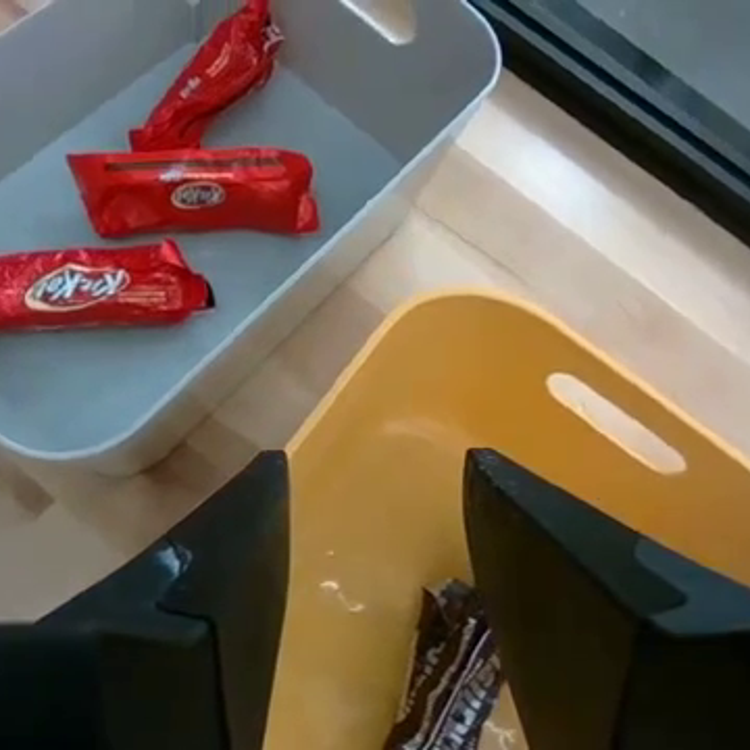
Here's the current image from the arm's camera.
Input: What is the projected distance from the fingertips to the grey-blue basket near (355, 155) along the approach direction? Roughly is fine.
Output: 20 centimetres.
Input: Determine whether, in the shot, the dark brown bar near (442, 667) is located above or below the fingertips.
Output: Below.
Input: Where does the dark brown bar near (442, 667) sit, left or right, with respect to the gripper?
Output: Right.
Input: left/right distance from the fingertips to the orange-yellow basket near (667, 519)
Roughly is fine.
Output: 10 centimetres right.
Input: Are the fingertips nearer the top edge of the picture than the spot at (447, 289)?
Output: No.
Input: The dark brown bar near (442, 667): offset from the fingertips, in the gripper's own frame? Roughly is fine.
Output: 2 centimetres right, then 10 centimetres down, then 7 centimetres forward.
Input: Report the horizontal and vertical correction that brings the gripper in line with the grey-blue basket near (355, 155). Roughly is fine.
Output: 0 centimetres left, then 4 centimetres up.
